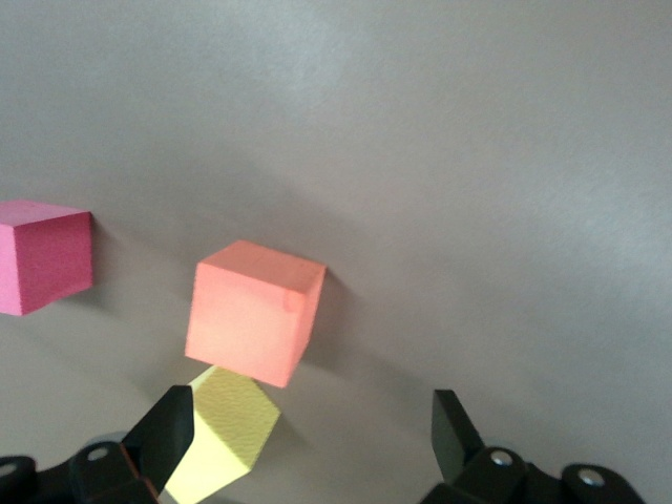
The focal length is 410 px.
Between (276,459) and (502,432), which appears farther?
(276,459)

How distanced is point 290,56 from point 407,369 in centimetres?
21.5

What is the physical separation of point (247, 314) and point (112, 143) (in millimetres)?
161

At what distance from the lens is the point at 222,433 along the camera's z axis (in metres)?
0.253

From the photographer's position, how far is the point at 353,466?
1.009ft

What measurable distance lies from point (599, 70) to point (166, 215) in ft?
0.912

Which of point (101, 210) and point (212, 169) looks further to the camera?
point (101, 210)

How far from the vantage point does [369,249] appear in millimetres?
263

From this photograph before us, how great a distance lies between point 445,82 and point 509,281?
0.412 feet

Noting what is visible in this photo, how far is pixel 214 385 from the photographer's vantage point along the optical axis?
272mm

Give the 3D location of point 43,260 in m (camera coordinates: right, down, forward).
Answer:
(-0.193, 0.003, 0.263)

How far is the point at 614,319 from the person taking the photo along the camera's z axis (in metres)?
0.246

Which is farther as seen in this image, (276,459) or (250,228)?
(276,459)

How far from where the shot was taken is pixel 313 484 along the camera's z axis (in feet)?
1.046

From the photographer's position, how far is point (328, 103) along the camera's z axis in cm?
24.5

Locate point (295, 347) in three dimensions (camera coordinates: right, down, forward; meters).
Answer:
(-0.025, 0.052, 0.236)

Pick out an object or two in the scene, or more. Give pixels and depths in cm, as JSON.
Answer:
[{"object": "magenta block", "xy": [41, 256], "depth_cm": 26.1}]

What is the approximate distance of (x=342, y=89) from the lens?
9.52 inches
